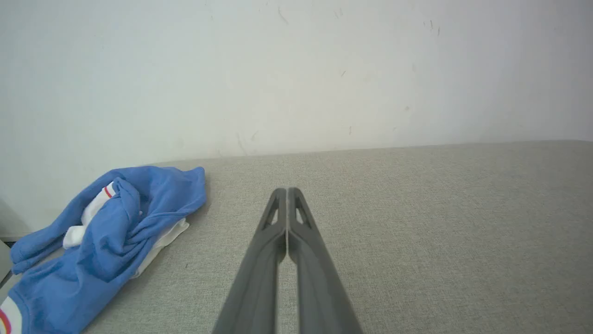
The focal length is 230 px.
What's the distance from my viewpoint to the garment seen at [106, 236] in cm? 21.9
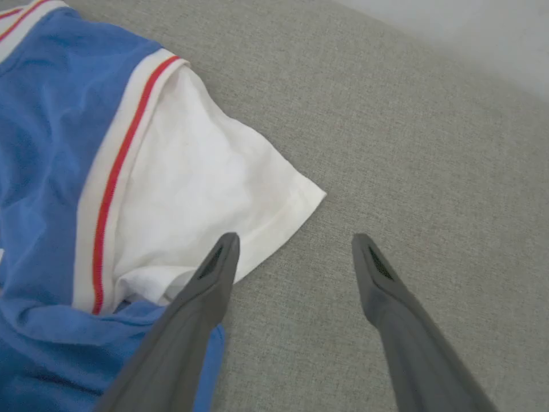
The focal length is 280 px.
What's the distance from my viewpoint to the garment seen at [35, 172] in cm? 15.7
